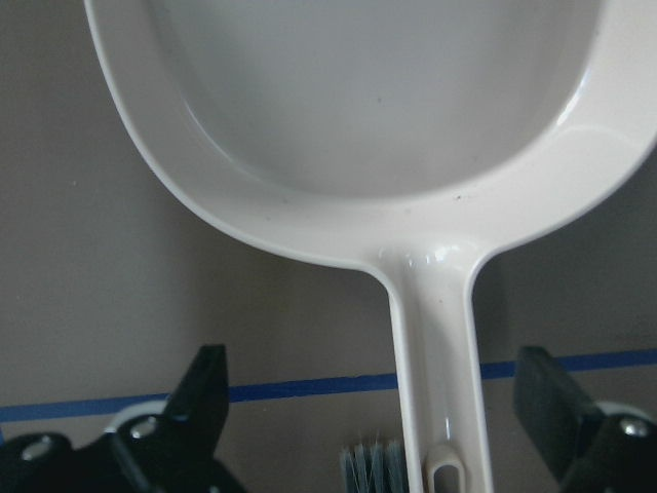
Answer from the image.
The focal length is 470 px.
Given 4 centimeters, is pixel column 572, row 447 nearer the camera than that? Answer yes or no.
no
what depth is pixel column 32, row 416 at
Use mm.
243 millimeters
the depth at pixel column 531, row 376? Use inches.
5.1 inches
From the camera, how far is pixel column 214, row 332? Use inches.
9.5 inches
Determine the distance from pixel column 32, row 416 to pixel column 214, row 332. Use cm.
10.4 centimeters
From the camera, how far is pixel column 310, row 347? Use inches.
9.6 inches
